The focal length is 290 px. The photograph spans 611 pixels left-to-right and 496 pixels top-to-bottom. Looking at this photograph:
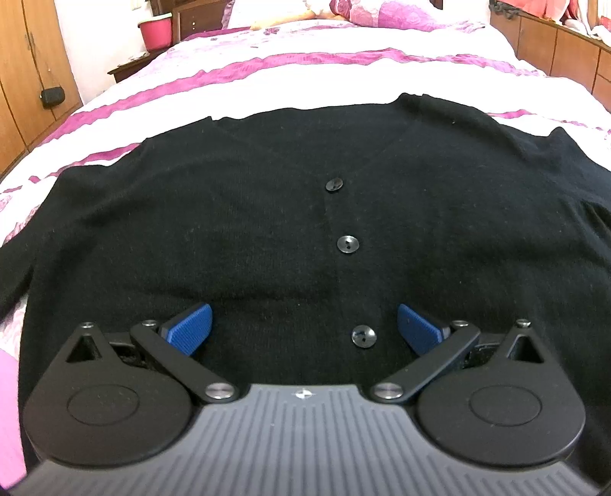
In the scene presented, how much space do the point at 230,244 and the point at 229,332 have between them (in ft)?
0.171

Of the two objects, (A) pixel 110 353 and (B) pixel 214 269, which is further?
(B) pixel 214 269

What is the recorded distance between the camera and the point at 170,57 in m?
1.008

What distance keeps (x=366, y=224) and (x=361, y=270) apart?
33 mm

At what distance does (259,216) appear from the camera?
6.92 inches

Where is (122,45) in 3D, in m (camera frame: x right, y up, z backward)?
(-1.443, 1.538, -1.502)

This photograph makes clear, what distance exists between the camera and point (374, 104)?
11.34 inches

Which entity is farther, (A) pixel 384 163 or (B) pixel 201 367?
(A) pixel 384 163

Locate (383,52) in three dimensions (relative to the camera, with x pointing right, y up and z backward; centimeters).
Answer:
(16.2, 39.1, -48.7)

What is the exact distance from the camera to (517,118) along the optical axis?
0.270 metres

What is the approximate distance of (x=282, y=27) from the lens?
1.063 meters

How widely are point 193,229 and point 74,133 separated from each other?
0.541m

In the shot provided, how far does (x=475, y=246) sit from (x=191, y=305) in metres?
0.159

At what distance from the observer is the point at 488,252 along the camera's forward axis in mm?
140

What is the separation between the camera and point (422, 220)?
16.1cm

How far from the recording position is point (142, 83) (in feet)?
2.181

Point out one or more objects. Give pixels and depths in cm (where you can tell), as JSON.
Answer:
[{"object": "black cardigan", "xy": [267, 213], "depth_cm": 17.7}, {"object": "lowest button", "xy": [363, 335], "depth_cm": 12.0}, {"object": "bed", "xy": [305, 49]}]

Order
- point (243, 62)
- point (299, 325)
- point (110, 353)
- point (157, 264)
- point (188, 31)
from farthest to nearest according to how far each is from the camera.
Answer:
point (188, 31)
point (243, 62)
point (157, 264)
point (299, 325)
point (110, 353)
